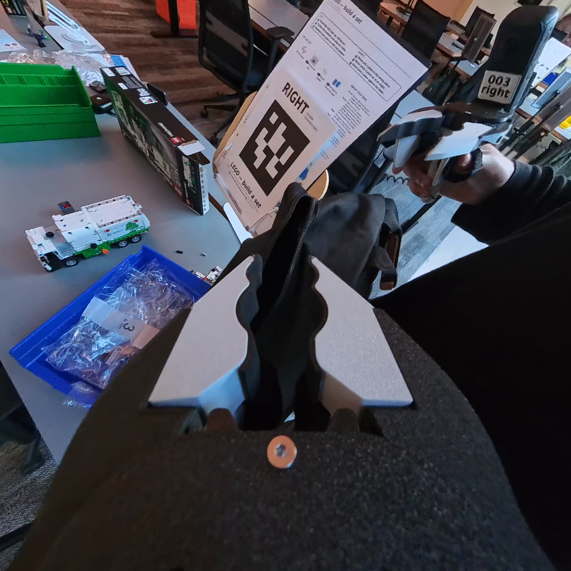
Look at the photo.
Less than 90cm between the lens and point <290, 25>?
No.

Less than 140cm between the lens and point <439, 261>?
No.

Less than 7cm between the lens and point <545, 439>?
No.

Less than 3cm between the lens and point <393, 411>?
No.

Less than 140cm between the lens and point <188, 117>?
No.

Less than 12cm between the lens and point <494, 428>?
No.

